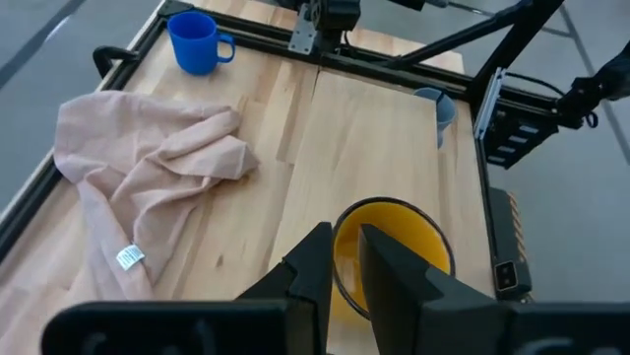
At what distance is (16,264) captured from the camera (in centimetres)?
42.7

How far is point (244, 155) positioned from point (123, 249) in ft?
0.71

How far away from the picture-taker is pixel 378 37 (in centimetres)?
84.5

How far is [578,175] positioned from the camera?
198.1 centimetres

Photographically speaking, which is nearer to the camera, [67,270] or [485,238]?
[67,270]

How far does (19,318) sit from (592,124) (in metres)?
1.16

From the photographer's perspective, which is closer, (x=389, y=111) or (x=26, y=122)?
(x=389, y=111)

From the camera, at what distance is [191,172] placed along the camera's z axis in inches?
19.84

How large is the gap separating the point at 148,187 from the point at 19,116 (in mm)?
1598

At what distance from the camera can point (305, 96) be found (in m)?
0.68

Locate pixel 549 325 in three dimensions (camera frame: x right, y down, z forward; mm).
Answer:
(26, 16, 35)

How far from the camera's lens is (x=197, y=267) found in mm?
468

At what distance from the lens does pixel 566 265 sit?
1624mm

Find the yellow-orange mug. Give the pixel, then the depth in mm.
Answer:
(411, 228), 307 mm

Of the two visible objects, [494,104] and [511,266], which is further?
[494,104]

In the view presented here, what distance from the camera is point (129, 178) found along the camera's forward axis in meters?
0.48

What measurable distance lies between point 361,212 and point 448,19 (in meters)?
3.00

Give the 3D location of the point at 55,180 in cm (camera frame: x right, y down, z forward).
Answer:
(-40.6, 0.0, 48.8)
